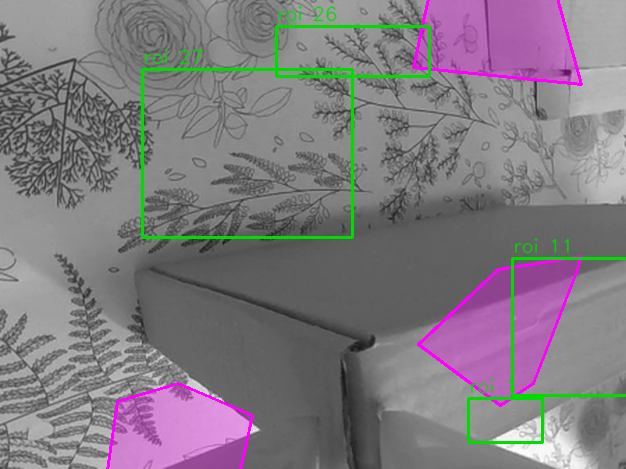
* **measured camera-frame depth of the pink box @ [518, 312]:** 0.108 m
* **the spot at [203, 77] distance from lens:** 0.204 m
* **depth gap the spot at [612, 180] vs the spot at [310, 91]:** 0.127 m
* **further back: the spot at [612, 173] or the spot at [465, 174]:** the spot at [612, 173]
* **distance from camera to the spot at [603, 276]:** 0.123 m
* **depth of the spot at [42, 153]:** 0.178 m
